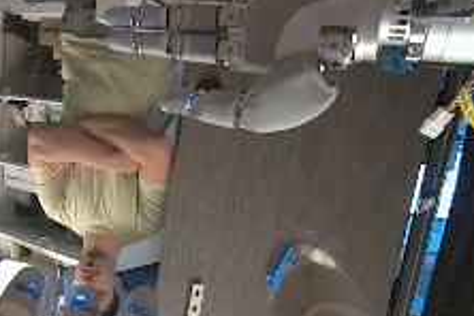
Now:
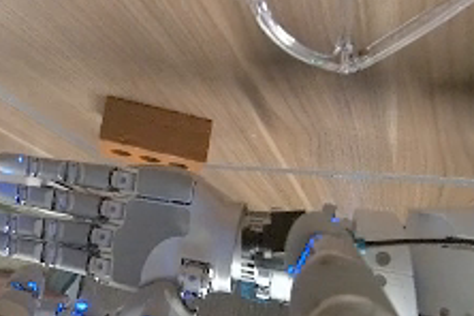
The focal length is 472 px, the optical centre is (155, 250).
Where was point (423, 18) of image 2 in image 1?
out of view
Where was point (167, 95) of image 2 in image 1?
out of view
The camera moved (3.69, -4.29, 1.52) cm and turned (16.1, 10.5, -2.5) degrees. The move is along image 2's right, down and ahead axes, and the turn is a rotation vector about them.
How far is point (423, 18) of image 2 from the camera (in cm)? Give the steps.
Same point in image 1: out of view, so can't triangulate
Estimated depth ≈ 24.2 cm
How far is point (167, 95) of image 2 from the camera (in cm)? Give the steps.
Same point in image 1: out of view, so can't triangulate
Estimated depth ≈ 39.9 cm
